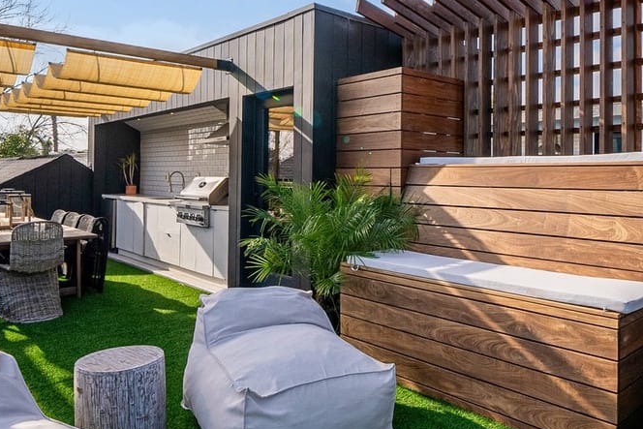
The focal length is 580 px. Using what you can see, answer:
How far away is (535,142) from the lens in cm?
477

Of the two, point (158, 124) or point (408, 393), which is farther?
point (158, 124)

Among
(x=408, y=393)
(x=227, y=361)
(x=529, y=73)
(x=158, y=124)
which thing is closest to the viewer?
(x=227, y=361)

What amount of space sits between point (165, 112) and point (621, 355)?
334 inches

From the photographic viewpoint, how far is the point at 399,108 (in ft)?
16.2

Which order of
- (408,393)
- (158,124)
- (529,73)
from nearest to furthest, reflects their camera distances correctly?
(408,393)
(529,73)
(158,124)

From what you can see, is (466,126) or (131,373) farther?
(466,126)

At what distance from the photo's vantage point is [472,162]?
4.50 meters

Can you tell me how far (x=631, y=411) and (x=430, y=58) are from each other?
3.85m

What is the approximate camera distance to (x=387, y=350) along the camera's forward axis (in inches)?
163

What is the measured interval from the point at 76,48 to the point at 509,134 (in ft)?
14.7

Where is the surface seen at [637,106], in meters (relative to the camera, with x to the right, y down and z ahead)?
(2.49, -0.85, 4.10)

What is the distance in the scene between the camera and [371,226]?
4410 mm

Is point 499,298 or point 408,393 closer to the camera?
point 499,298

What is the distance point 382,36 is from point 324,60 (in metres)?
0.88

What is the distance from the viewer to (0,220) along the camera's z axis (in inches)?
293

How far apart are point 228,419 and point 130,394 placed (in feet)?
1.92

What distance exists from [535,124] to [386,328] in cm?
220

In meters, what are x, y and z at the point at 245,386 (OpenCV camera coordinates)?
(-0.31, 0.80, 2.87)

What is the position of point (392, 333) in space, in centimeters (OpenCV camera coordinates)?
(56, 82, 410)

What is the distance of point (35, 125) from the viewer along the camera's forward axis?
60.4 ft

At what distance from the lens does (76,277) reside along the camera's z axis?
7128 millimetres

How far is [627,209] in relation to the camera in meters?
3.29
